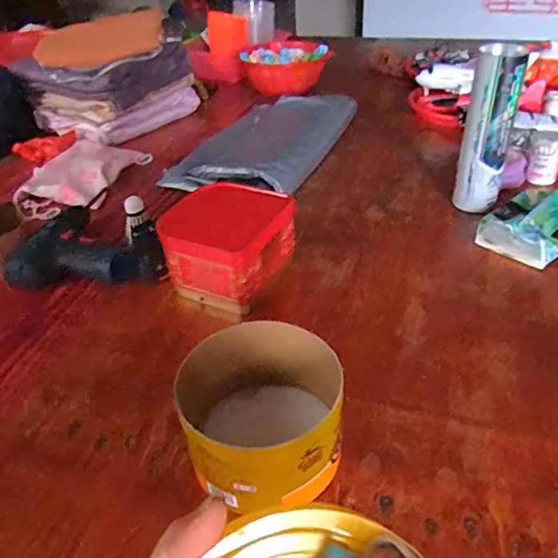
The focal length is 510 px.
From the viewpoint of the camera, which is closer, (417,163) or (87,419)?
(87,419)

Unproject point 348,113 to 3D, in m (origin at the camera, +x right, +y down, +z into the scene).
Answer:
(0.148, -0.354, 1.101)

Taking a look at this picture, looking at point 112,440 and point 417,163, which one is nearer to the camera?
point 112,440

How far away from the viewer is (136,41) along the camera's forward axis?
1.181m

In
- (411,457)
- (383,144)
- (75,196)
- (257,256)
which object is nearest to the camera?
(411,457)

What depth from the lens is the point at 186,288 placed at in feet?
2.133

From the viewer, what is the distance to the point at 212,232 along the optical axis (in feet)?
2.031

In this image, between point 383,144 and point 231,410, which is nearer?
point 231,410

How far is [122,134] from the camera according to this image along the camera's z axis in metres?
1.064

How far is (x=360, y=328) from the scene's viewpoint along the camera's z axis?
60.2cm

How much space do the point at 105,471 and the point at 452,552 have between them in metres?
0.309

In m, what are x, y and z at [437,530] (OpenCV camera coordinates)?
(0.127, 0.202, 0.413)

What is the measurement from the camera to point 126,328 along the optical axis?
639 mm

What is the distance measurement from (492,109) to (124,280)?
21.87 inches

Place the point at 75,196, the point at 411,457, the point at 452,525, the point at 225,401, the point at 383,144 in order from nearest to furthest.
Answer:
1. the point at 452,525
2. the point at 411,457
3. the point at 225,401
4. the point at 75,196
5. the point at 383,144

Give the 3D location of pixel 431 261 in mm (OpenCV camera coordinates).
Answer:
(208, -25, 703)

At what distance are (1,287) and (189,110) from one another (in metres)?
0.651

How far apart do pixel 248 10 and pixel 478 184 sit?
3.240 feet

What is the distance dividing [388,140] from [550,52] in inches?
20.55

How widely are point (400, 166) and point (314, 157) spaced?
163 millimetres

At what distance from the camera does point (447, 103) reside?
106.9cm

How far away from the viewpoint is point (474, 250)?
717 mm

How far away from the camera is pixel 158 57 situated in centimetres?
107.4
